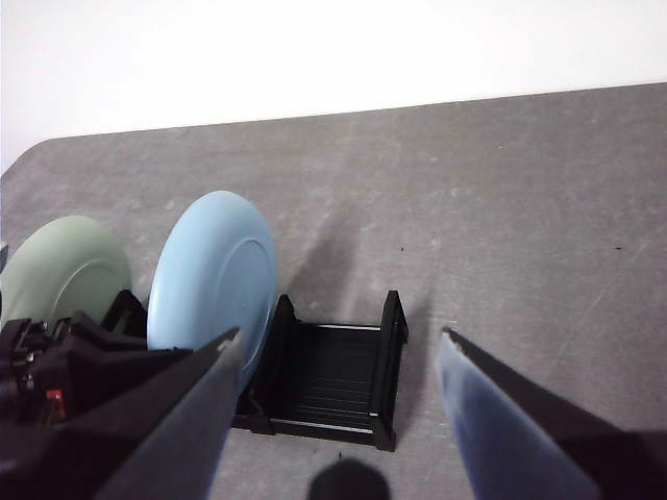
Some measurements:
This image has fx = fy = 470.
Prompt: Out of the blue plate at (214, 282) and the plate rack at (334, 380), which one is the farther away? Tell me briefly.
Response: the plate rack

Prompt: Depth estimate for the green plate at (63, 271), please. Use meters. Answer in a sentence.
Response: Its depth is about 0.413 meters.

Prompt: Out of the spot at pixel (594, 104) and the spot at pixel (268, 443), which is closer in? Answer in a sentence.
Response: The nearer one is the spot at pixel (268, 443).

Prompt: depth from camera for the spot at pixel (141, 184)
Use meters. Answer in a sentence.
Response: The camera is 0.758 meters from the spot at pixel (141, 184).

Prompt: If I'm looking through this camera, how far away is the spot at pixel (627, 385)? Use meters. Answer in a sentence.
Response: It's 0.400 meters away.

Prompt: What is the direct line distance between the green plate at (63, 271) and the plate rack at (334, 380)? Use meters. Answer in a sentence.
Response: It comes to 0.265 meters.

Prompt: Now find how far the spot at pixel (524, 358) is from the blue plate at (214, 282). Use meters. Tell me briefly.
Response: ~0.291 meters

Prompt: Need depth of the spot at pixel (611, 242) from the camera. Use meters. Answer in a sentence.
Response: Its depth is about 0.492 meters.

